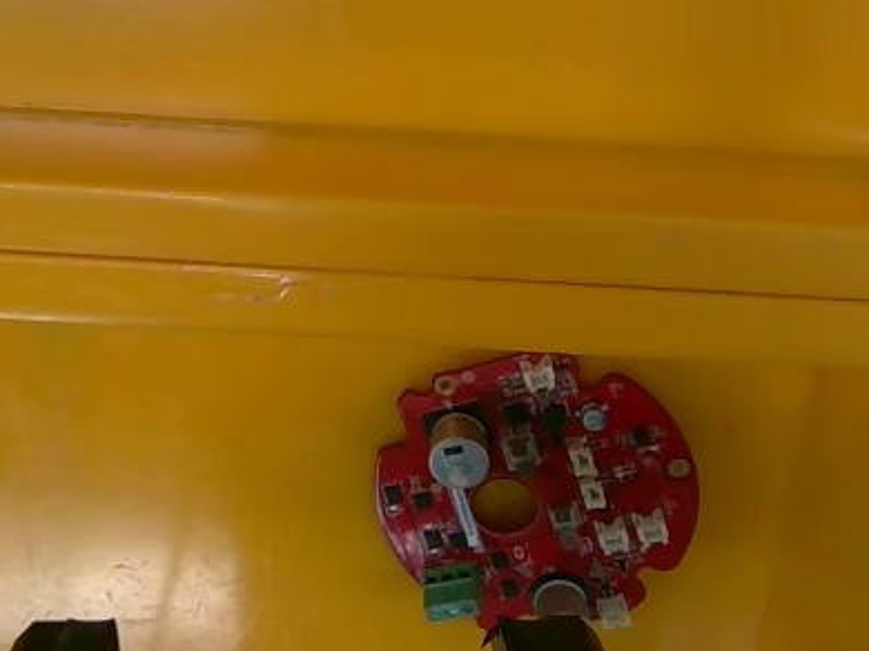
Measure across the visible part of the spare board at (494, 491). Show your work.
True size ≈ 9.1 cm
Endpoints: (377, 491), (698, 491)
Size in pixels = 698 − 377 = 321 px
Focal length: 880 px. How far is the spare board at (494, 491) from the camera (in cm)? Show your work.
Depth = focal length × true size / size in pixels = 880 × 9.1 / 321 = 24.9 cm
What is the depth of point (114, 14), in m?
0.229
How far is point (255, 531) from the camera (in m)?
0.269
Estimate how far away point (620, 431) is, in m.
0.244
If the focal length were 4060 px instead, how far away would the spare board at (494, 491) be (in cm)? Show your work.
Depth = focal length × true size / size in pixels = 4060 × 9.1 / 321 = 115.1 cm
